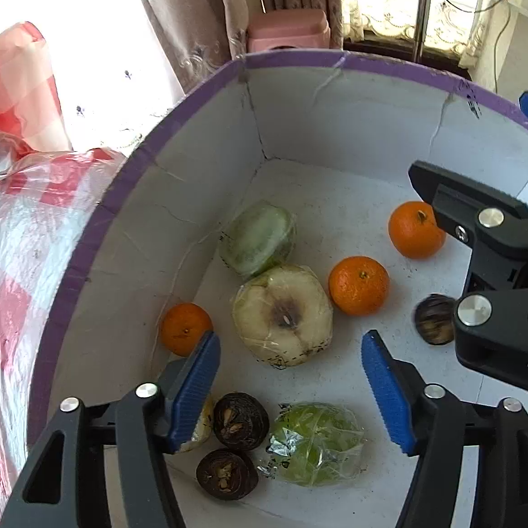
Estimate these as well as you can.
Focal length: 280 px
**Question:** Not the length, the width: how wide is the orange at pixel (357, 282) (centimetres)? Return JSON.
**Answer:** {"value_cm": 4.0}

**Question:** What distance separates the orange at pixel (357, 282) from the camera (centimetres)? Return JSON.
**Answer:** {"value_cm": 17.3}

